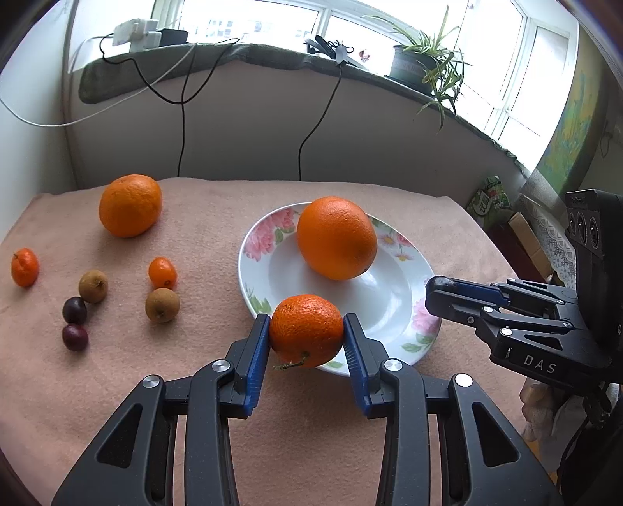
Q1. Would the large orange at pixel (x=337, y=238) make it through a 28 mm-wide passage?
A1. no

Q2. Distance, the white floral plate at pixel (x=389, y=311) to the large orange at pixel (x=337, y=238)? Roughly is fine.
A2. 84 mm

Q3. is the tangerine at pixel (x=306, y=330) thinner than 10 mm across
A3. no

